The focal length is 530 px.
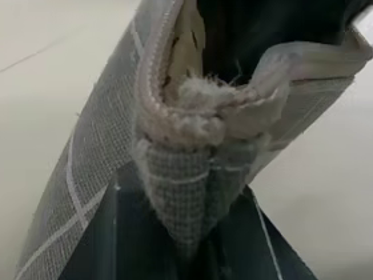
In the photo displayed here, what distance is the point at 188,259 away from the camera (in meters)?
0.068

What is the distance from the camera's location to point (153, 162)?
0.203ft

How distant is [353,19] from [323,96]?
0.019 m

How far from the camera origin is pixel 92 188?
10.4cm

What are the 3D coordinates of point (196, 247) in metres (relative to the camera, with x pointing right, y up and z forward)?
(0.001, -0.014, 0.067)

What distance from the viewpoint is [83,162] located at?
110 mm

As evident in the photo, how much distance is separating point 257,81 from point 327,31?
0.154 ft

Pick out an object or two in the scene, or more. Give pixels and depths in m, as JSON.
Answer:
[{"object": "grey plaid pouch", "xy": [105, 152], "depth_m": 0.105}]

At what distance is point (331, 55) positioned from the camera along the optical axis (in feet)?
0.346

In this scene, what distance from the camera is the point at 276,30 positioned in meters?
0.108

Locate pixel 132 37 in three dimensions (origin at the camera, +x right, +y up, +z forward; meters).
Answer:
(-0.013, 0.023, 0.120)

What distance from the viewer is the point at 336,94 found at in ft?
0.378

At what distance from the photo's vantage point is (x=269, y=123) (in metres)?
0.065
